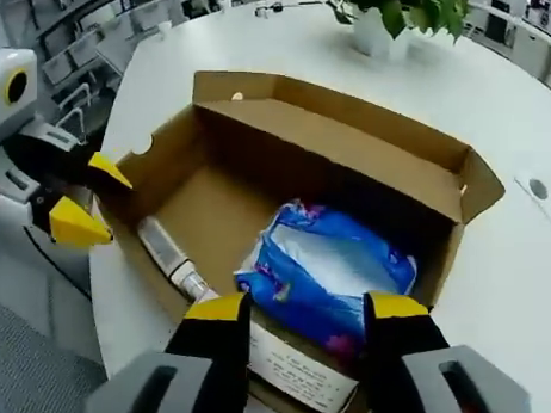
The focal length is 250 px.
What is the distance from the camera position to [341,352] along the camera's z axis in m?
0.163

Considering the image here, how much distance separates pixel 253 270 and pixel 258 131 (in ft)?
0.394

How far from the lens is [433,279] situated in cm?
12.4

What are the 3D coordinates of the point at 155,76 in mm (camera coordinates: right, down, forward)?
(-358, -360, 598)

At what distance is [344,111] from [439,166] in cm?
14.4

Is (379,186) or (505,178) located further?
(505,178)

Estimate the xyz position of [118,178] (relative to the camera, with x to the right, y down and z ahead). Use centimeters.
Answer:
(-13.2, -2.0, 18.0)

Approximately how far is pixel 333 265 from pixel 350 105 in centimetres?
22.5

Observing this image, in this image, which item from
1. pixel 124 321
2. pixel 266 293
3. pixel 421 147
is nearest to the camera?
pixel 266 293

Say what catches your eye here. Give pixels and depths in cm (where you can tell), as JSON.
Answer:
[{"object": "soft blue-and-white pack", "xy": [322, 267], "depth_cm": 16.6}, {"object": "white tube", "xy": [171, 256], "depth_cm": 22.2}, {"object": "open cardboard shoe box", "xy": [340, 136]}]

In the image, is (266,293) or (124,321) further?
(124,321)

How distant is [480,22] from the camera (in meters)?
2.005

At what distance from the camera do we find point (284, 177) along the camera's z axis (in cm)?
24.3

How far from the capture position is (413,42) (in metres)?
0.516

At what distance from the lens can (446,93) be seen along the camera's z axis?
14.03 inches

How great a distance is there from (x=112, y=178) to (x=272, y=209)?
6.43 inches

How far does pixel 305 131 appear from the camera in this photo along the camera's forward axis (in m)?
0.232

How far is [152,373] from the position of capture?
0.179ft
